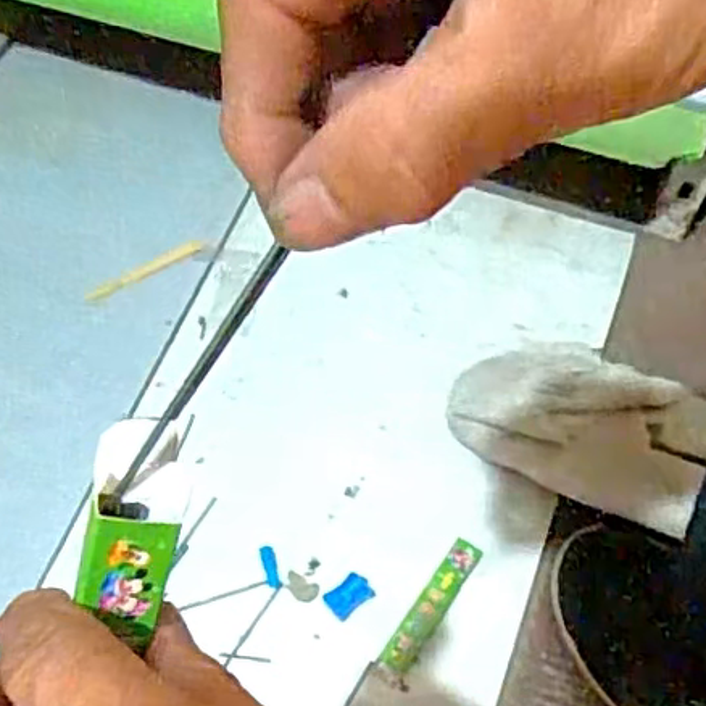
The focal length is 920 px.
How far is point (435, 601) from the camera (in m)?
0.603
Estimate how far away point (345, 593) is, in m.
0.614
